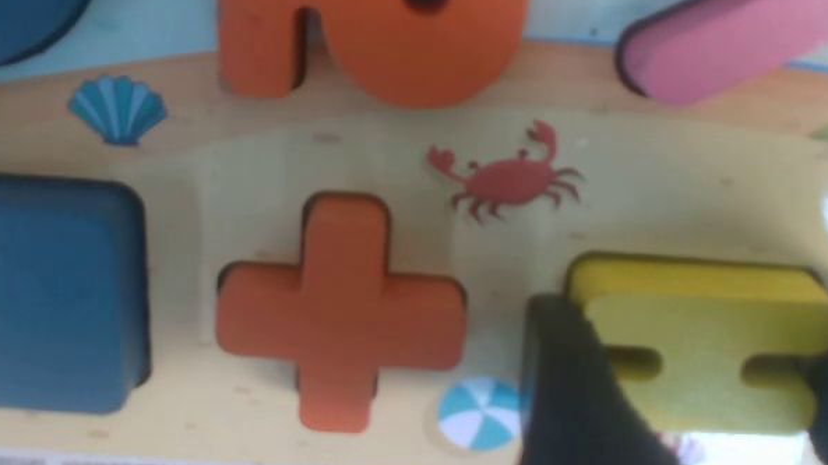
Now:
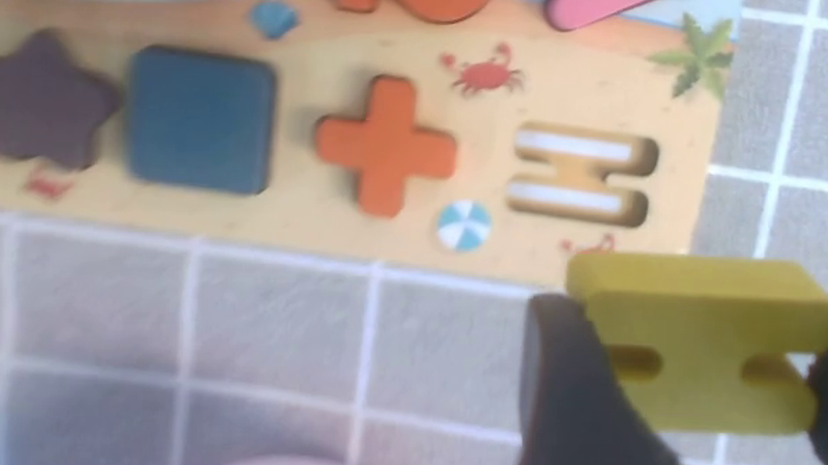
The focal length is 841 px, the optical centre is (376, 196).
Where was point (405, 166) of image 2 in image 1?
[374, 353]
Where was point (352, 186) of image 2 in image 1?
[292, 366]
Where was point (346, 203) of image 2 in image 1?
[285, 393]
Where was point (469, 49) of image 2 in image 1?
[480, 138]
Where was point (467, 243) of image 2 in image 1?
[489, 439]
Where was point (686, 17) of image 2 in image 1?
out of view
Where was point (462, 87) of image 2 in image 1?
[469, 204]
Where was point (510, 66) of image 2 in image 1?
[555, 162]
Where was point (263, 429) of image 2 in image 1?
out of view
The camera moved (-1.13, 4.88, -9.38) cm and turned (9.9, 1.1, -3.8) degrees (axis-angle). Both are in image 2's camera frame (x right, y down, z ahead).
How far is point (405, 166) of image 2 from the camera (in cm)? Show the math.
Same point in image 1: (374, 353)
Lens distortion: small
Without the rotation = (374, 353) rotated by (-9.9, -1.1, 3.8) degrees = (341, 509)
Shift in y = 509 - 166 = 343 px
Pixels from centre = 509 - 196 = 313 px
Depth = (focal length * move down - pixels from centre * move ahead) / shift = (841 * 4.88 - 313 * (-9.38)) / 343 = (4104.08 - (-2935.94)) / 343 = 7040.02 / 343 = 20.5 cm
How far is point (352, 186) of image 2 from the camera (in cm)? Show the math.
Same point in image 1: (292, 366)
Lens distortion: small
Without the rotation = (292, 366) rotated by (-9.9, -1.1, 3.8) degrees = (254, 518)
Shift in y = 518 - 186 = 332 px
Pixels from centre = 518 - 196 = 322 px
Depth = (focal length * move down - pixels from centre * move ahead) / shift = (841 * 4.88 - 322 * (-9.38)) / 332 = (4104.08 - (-3020.36)) / 332 = 7124.44 / 332 = 21.5 cm
